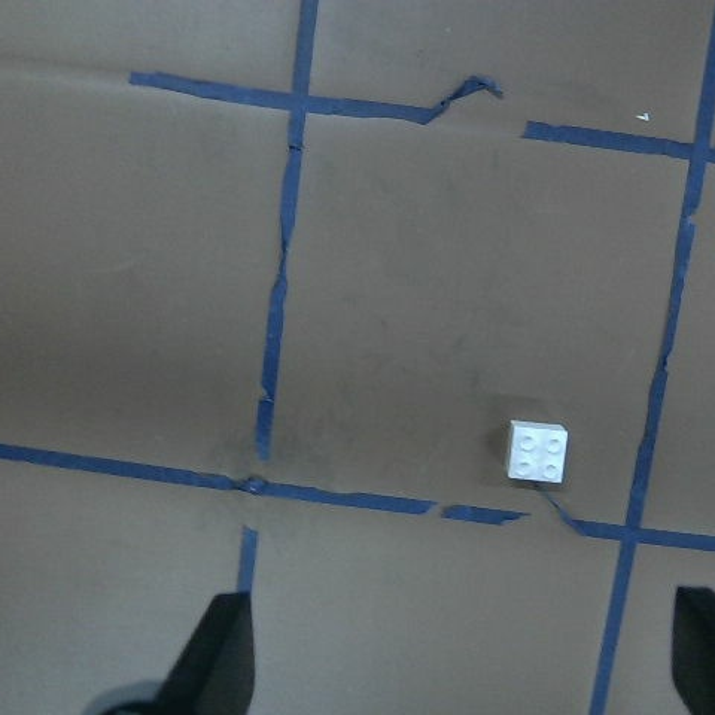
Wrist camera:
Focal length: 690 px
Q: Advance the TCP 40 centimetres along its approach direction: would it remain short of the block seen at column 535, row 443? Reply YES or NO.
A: NO.
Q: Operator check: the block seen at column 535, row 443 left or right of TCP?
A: Right.
